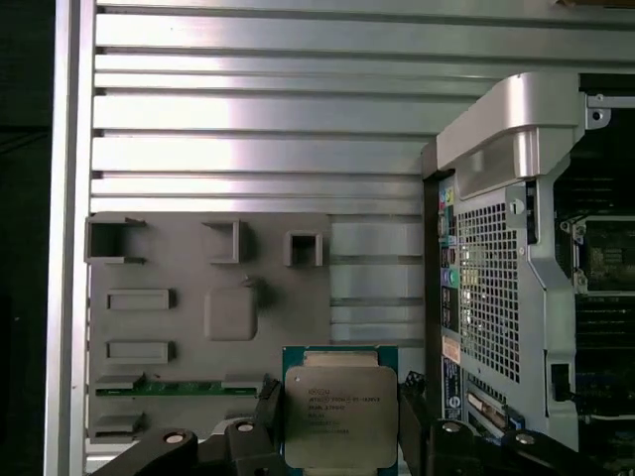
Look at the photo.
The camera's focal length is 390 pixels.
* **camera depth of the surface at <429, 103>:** 38 centimeters.
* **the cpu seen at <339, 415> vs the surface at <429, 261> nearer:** The cpu seen at <339, 415>.
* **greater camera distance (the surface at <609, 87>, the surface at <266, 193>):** The surface at <266, 193>.
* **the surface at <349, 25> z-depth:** 38 centimeters.
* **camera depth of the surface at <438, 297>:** 36 centimeters.
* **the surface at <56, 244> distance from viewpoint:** 36 centimeters.
